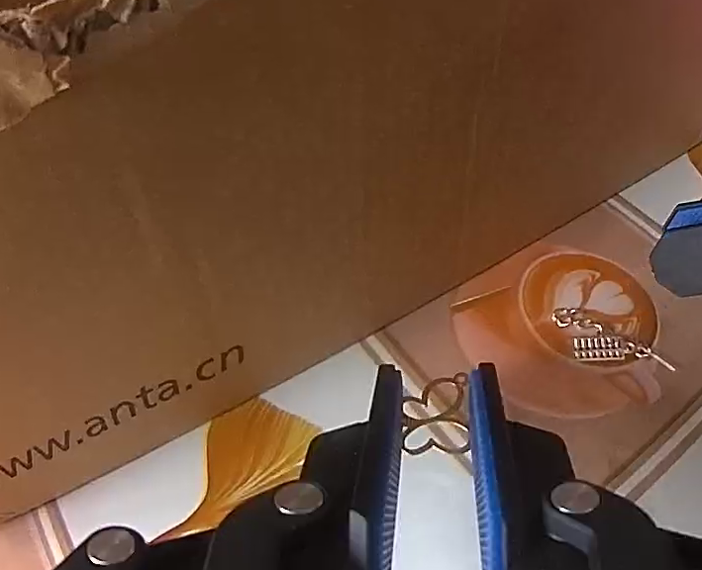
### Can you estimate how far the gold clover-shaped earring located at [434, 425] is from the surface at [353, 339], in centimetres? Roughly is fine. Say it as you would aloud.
Three centimetres.

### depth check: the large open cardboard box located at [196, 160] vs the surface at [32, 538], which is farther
The surface at [32, 538].

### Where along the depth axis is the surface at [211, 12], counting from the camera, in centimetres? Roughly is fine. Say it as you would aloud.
Eight centimetres.

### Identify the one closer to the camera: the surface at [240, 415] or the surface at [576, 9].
The surface at [576, 9].

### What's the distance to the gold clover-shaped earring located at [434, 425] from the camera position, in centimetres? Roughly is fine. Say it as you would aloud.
Fourteen centimetres.

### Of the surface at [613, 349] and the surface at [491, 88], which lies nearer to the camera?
The surface at [491, 88].

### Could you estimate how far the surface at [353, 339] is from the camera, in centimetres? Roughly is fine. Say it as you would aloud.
Sixteen centimetres.

